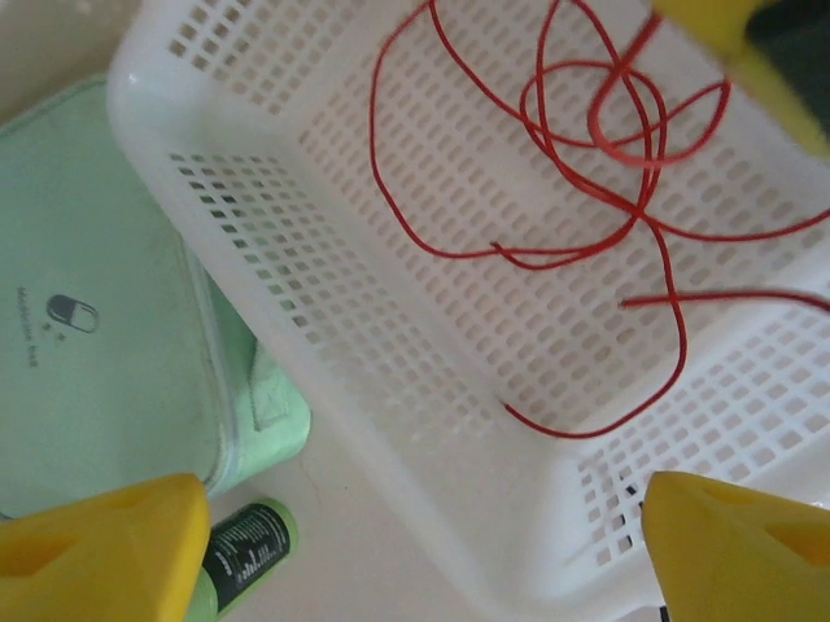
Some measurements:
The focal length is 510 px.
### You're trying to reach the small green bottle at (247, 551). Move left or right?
Left

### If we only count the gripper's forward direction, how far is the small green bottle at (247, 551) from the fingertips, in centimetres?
About 15.2 centimetres

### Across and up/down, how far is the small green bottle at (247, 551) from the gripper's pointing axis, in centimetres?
Left 10.9 centimetres; down 20.3 centimetres

